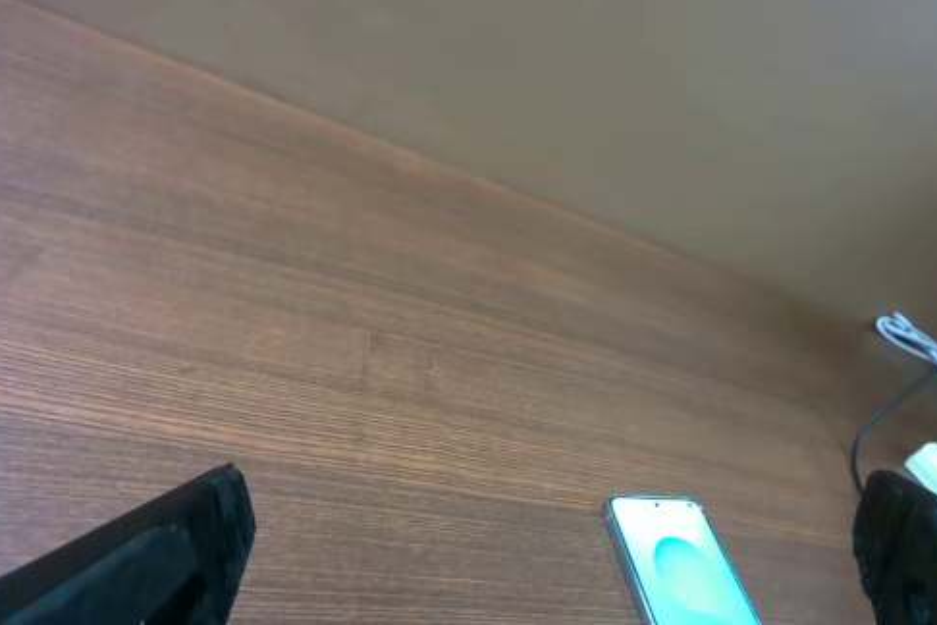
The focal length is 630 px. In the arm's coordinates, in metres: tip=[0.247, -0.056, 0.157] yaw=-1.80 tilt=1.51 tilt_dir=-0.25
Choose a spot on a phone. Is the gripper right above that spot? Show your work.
Phone: at (685, 585)
Where the gripper would land: below the picture
Gap right in the picture ~ 0.160 m
Gap up in the picture ~ 0.138 m
Picture right, in the arm's axes = (cos(yaw), sin(yaw)) = (cos(-1.80), sin(-1.80)) = (-0.227, -0.974)
Picture up, in the arm's axes = (-sin(yaw), cos(yaw)) = (0.974, -0.227)
Move = gap right * picture right + gap up * picture up = 0.160 * (-0.227, -0.974) + 0.138 * (0.974, -0.227) = (0.098, -0.187) m
Target = tip + move = (0.247, -0.056) + (0.098, -0.187) = (0.345, -0.243) m
Distance to move = sqrt(0.098**2 + (-0.187)**2) = 0.211 m
Lined up (within 0.02 m)? 0.211 >= 0.02, so no
